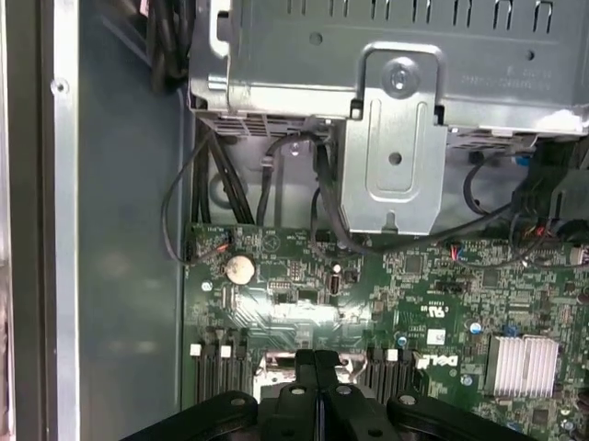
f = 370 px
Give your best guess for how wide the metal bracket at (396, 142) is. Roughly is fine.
approx. 5 cm
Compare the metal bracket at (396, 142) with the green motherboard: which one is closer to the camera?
the metal bracket
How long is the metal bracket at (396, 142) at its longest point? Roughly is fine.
approx. 8 cm
